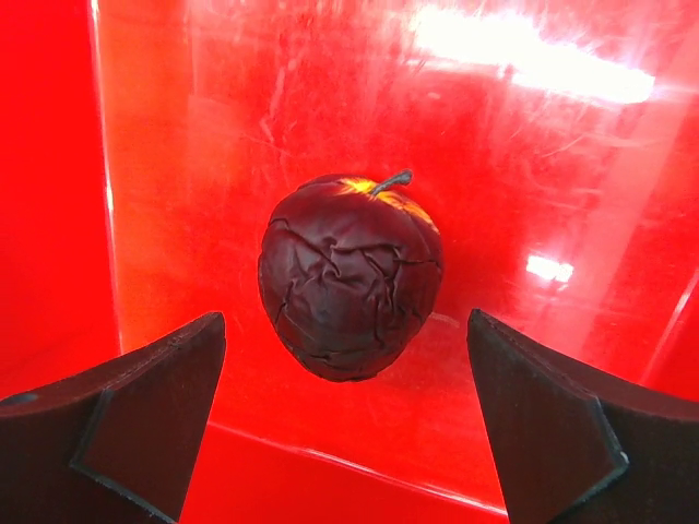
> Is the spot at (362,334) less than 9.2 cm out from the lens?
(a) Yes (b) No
(b)
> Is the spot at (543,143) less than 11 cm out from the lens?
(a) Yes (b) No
(b)
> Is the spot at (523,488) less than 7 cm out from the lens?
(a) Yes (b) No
(b)
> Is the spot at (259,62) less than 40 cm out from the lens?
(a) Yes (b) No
(a)
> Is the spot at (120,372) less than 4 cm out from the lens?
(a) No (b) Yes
(a)
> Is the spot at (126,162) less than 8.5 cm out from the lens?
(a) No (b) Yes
(a)
